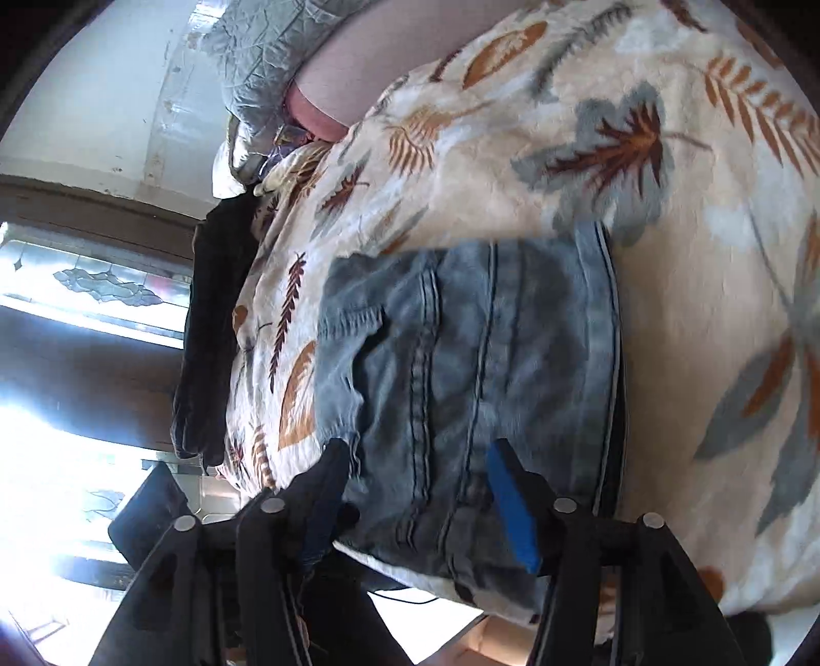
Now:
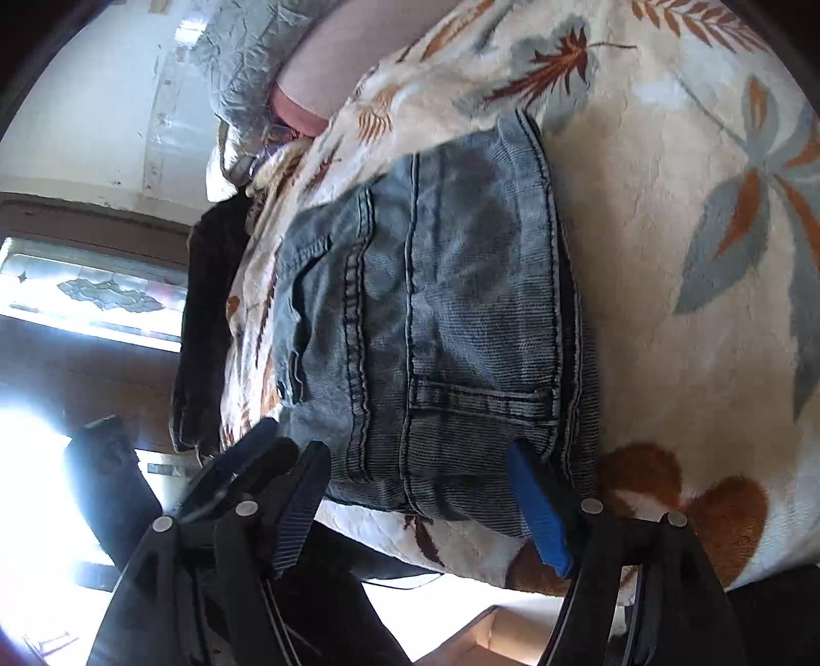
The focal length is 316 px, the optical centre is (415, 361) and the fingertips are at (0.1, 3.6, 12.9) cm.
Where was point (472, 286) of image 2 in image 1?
[540, 408]
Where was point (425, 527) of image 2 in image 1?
[468, 589]
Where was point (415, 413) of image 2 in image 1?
[461, 503]
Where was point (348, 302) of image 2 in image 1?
[414, 397]
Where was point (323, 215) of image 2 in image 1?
[374, 280]
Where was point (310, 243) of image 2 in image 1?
[360, 309]
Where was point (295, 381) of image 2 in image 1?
[353, 460]
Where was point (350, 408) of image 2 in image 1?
[412, 490]
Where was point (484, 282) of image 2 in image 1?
[550, 405]
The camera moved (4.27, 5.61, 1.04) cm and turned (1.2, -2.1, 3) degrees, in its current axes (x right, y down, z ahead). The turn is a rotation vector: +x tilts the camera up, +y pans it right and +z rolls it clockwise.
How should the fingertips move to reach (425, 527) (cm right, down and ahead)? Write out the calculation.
In image 1: (468, 589)
Lens distortion: too large to triangulate
Estimated depth ≈ 16.1 cm
Right of the camera ≈ 0.6 cm
Down from the camera ≈ 9.4 cm
From the fingertips = (right, down, depth) - fingertips = (0.6, 9.4, 16.1) - (0.1, 3.6, 12.9) = (0.5, 5.8, 3.2) cm
Between the fingers? no
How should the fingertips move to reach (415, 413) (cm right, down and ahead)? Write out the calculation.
In image 1: (461, 503)
Lens distortion: too large to triangulate
Estimated depth ≈ 13.1 cm
Right of the camera = (x - centre x) * depth / focal length = (415 - 415) * 13.1 / 316 = 0.0 cm
Down from the camera = (y - centre y) * depth / focal length = (413 - 361) * 13.1 / 316 = 2.2 cm
From the fingertips = (right, down, depth) - fingertips = (0.0, 2.2, 13.1) - (0.1, 3.6, 12.9) = (-0.1, -1.4, 0.2) cm
Between the fingers? maybe
